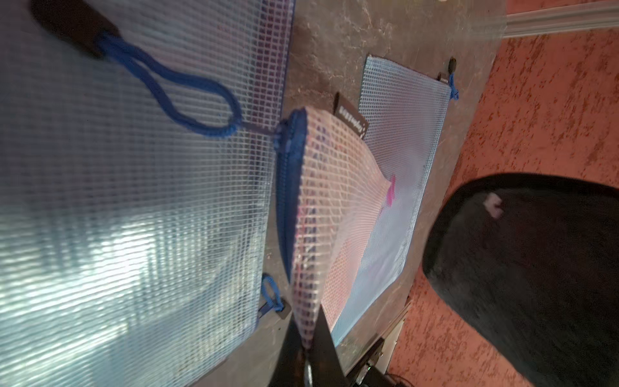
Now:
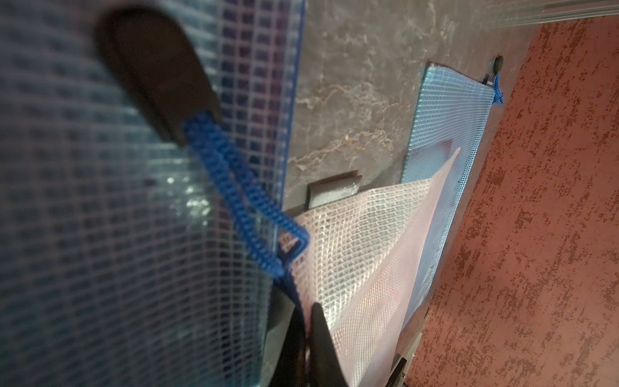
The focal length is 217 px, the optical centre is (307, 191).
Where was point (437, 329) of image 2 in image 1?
[418, 318]
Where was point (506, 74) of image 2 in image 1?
[470, 77]
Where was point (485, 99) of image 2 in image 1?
[441, 93]
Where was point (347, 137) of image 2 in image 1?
[299, 90]
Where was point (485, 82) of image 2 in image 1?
[438, 79]
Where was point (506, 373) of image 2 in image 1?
[479, 357]
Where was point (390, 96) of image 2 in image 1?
[335, 69]
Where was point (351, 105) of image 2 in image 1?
[301, 68]
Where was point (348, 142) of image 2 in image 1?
[300, 93]
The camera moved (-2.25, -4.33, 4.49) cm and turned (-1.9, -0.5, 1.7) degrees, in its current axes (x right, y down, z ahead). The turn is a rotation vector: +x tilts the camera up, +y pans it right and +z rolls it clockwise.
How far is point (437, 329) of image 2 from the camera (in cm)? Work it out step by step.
Same point in image 1: (418, 318)
Lens distortion: small, but non-square pixels can throw off triangulation
Depth by eye ≈ 63.7 cm
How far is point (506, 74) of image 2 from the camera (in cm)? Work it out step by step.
Same point in image 1: (470, 77)
Lens distortion: small, but non-square pixels can throw off triangulation
Depth by eye ≈ 35.0 cm
